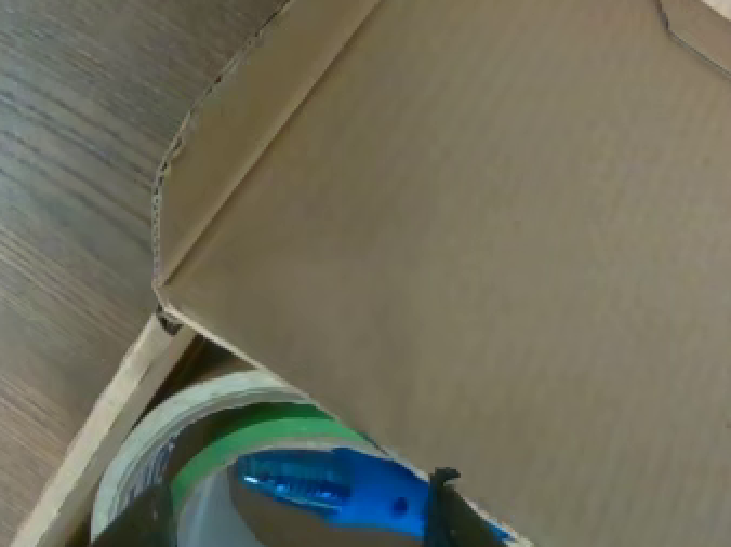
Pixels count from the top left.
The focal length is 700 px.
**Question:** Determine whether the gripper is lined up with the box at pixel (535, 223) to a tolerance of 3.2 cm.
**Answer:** No

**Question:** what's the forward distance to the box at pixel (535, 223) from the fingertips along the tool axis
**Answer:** 4.8 cm

